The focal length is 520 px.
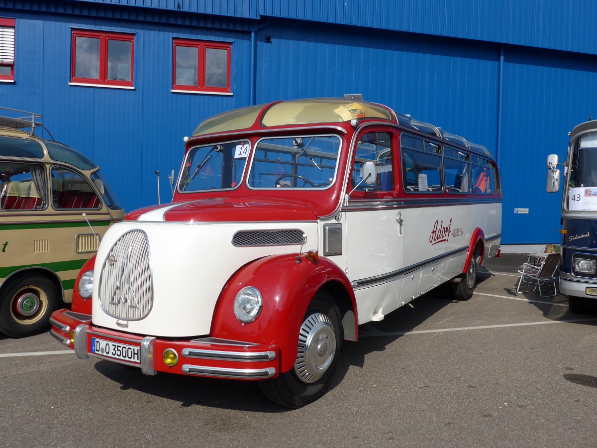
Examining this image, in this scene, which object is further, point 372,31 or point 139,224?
point 372,31

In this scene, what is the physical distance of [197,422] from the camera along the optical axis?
3.55m

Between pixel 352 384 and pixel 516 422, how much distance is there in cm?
127

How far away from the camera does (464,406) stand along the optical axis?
3812mm

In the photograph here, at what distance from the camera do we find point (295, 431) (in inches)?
134

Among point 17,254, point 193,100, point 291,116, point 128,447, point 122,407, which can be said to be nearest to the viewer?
point 128,447

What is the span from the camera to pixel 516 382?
14.2 ft

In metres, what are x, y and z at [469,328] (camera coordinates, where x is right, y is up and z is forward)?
(2.02, -1.23, 6.16)

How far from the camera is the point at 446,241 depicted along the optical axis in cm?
664

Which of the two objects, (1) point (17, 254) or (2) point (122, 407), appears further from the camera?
(1) point (17, 254)

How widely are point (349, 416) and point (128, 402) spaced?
1.64 meters

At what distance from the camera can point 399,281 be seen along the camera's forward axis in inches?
205

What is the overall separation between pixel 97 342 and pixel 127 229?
798 millimetres

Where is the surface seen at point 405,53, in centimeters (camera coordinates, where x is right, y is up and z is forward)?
(267, 425, 1302)

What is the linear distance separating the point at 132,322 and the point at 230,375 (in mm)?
824

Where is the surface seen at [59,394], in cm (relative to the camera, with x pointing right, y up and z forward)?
(-185, -132, 405)

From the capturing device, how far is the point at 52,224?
6.04 meters

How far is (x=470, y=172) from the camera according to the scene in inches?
319

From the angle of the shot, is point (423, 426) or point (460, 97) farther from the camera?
point (460, 97)

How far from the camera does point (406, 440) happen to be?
10.8 ft

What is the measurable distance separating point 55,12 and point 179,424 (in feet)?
33.4

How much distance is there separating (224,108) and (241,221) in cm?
867

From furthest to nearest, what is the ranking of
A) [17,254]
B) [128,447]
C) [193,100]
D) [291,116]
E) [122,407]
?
1. [193,100]
2. [17,254]
3. [291,116]
4. [122,407]
5. [128,447]
